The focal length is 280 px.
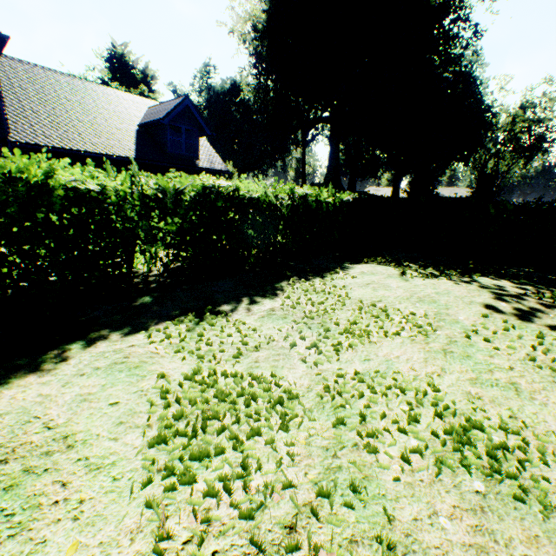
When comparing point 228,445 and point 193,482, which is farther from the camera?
point 228,445

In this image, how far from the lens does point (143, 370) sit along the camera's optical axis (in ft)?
10.2

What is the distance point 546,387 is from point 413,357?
60.5 inches

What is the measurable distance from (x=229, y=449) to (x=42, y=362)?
8.21ft

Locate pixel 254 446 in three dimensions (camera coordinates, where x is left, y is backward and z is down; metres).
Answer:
(0.20, -2.32, 1.40)

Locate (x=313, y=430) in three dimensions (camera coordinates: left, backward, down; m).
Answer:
(-0.33, -2.61, 1.43)

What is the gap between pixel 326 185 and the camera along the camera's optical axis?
33094mm

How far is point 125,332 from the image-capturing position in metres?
3.96

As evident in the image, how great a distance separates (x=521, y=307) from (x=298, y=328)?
16.2 feet

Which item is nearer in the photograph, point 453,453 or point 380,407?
point 453,453

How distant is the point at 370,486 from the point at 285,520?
72 centimetres

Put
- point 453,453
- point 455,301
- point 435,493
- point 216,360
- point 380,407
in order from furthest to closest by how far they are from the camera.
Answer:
point 455,301, point 216,360, point 380,407, point 453,453, point 435,493

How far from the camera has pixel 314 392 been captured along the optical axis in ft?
10.6

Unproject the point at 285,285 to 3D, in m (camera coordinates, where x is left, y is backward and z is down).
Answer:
(-0.17, -6.52, 0.17)

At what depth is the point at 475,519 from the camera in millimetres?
1891

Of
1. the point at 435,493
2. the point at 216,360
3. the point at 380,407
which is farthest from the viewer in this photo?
the point at 216,360

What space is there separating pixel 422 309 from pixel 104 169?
47.8 feet

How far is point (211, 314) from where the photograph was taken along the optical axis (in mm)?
4797

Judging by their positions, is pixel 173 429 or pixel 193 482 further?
pixel 173 429

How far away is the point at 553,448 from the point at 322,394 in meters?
2.15

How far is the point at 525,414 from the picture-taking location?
9.73 feet

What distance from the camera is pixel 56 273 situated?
4.24m

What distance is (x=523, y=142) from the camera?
172ft
